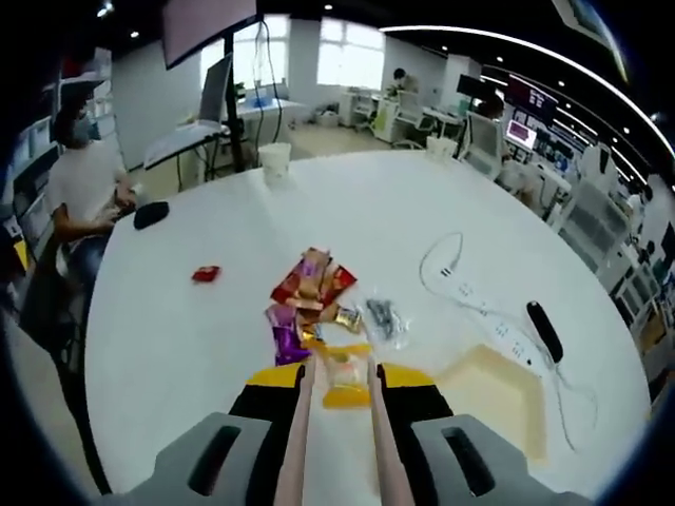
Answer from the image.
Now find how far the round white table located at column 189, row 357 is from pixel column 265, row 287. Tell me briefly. Just about 13.6cm.
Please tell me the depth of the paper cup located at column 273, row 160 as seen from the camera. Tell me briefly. 42.6cm, roughly.
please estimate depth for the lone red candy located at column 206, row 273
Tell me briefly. Estimated at 26.8cm.
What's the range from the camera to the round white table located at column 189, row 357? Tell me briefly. Roughly 19.6cm.
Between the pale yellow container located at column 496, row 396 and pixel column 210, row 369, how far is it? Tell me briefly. Around 32.7cm.
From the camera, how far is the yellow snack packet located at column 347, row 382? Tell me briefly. 19.3cm, roughly.
